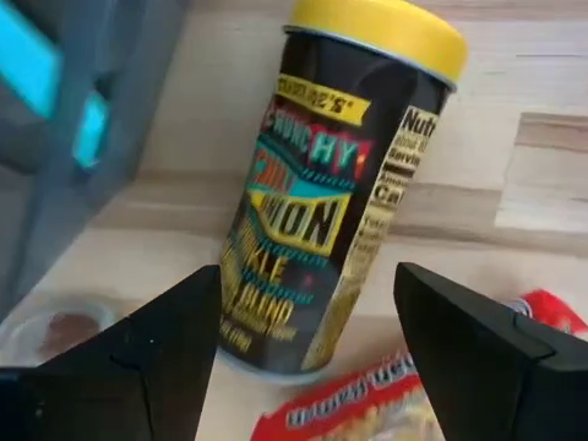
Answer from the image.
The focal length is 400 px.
Query: Turning the image 90 degrees counterclockwise, in which half would the yellow lid at (387, 25) land, top or bottom?
Result: Top
Query: Which image half, left or right, should the arm drop a lid in so it is on the other side from the yellow lid at (387, 25)?
Result: Left
